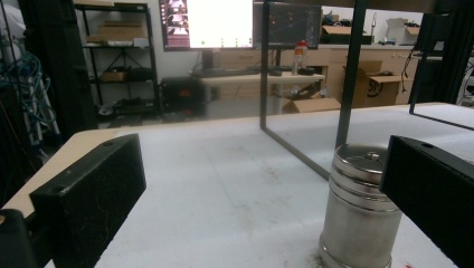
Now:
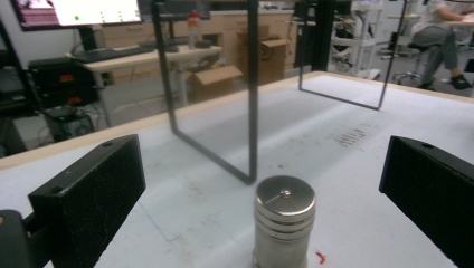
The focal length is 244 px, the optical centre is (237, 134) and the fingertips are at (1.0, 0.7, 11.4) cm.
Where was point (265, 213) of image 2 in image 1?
[344, 169]
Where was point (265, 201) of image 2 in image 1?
[346, 157]
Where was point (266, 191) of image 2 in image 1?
[348, 151]
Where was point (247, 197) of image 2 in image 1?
[324, 190]
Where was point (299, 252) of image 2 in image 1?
[380, 235]
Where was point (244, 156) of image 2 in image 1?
[328, 158]
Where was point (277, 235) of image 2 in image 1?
[356, 200]
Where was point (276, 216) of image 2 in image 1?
[358, 171]
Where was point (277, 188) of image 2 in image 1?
[364, 150]
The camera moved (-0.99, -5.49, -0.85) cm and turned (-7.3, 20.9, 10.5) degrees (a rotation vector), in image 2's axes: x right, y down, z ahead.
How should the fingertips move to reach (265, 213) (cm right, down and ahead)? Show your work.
Same point in image 1: (344, 169)
Lens distortion: small
Corrected for the turn = (344, 169) rotated by (7.3, -20.9, -10.5) degrees = (250, 125)
Disparity in y = 125 - 213 = -88 px
Pixels from centre = 125 - 134 = -9 px
Depth = (focal length · move down - pixels from centre · move ahead) / disparity = (244 · (-5.49) - (-9) · (-0.85)) / (-88) = (-1339.56 - 7.65) / (-88) = -1347.21 / (-88) = 15.3 cm
Right of the camera = (x - centre x) · depth / focal length = (265 - 237) · 15.3 / 244 = 1.8 cm
Down from the camera = (y - centre y) · depth / focal length = (213 - 134) · 15.3 / 244 = 5.0 cm
Offset = (right, down, depth) - fingertips = (1.8, 5.0, 15.3) - (1.0, 0.7, 11.4) = (0.8, 4.3, 3.9) cm
Between the fingers? no
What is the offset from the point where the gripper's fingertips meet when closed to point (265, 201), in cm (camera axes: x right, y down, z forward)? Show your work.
Same point in image 1: (346, 157)
Lens distortion: small
Corrected for the turn = (346, 157) rotated by (7.3, -20.9, -10.5) degrees = (250, 114)
Disparity in y = 114 - 201 = -87 px
Pixels from centre = 114 - 134 = -20 px
Depth = (focal length · move down - pixels from centre · move ahead) / disparity = (244 · (-5.49) - (-20) · (-0.85)) / (-87) = (-1339.56 - 17) / (-87) = -1356.56 / (-87) = 15.6 cm
Right of the camera = (x - centre x) · depth / focal length = (265 - 237) · 15.6 / 244 = 1.8 cm
Down from the camera = (y - centre y) · depth / focal length = (201 - 134) · 15.6 / 244 = 4.3 cm
Offset = (right, down, depth) - fingertips = (1.8, 4.3, 15.6) - (1.0, 0.7, 11.4) = (0.8, 3.6, 4.2) cm
Between the fingers? no
